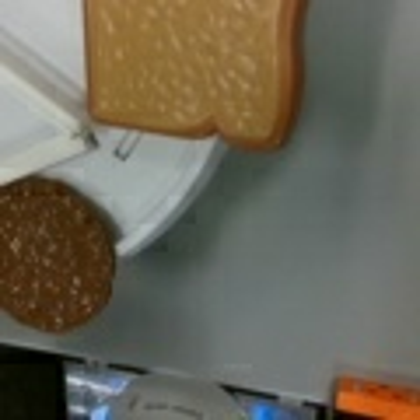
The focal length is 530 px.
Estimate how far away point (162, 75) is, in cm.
18.9
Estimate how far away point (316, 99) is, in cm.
29.1
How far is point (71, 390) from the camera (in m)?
0.544
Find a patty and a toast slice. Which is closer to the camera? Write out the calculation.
Patty: at (54, 253), depth ≈ 24.1 cm
Toast slice: at (194, 64), depth ≈ 18.3 cm
Depths: 18.3 < 24.1
Closer: toast slice
